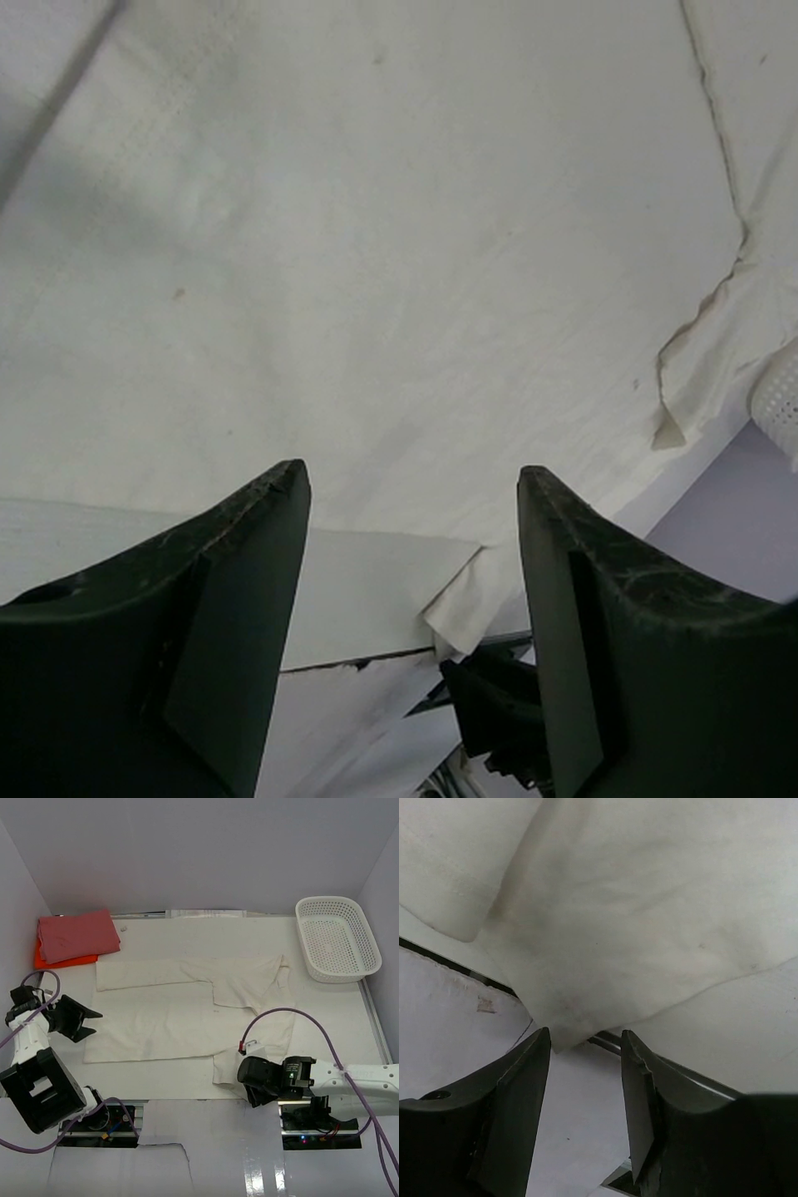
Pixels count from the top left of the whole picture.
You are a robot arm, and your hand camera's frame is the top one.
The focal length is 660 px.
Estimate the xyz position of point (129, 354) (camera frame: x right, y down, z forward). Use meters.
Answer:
(-0.078, -0.013, 0.194)

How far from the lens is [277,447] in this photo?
0.859 ft

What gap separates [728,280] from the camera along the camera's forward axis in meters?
0.456

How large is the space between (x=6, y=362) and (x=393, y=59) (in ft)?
0.435

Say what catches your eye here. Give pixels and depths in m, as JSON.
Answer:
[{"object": "cream t-shirt", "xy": [382, 250], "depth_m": 0.229}]

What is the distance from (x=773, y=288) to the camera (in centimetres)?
52.4

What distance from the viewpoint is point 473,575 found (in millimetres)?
499

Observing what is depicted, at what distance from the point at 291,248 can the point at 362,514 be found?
6.75 inches

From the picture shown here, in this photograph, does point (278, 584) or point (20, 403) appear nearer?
point (278, 584)

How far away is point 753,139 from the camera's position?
1.119 feet

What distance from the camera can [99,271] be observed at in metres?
0.172

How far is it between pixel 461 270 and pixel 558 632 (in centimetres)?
18.9

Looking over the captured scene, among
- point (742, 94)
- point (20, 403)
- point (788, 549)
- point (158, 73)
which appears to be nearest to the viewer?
point (158, 73)

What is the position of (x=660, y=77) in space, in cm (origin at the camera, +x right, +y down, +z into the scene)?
(10.9, -13.3, 26.4)

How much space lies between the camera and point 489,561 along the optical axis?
50.5 cm

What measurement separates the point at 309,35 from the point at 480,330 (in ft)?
0.513

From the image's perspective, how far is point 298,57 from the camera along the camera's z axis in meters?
0.168

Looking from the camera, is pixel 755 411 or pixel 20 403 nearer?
pixel 20 403
